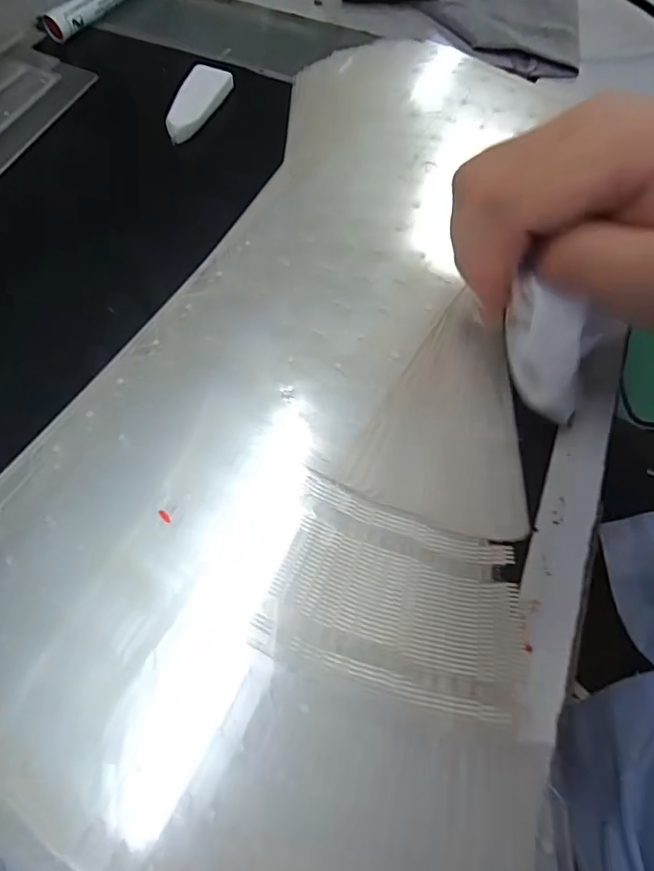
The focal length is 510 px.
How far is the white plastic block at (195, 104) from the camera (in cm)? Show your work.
Endpoints: (225, 70), (173, 144)
Physical size ~ 5.3 cm
Size in the image = sqrt((225 - 173)**2 + (144 - 70)**2) = 90 px
Depth = focal length * physical size / size in the image = 510 * 5.3 / 90 = 30.0 cm
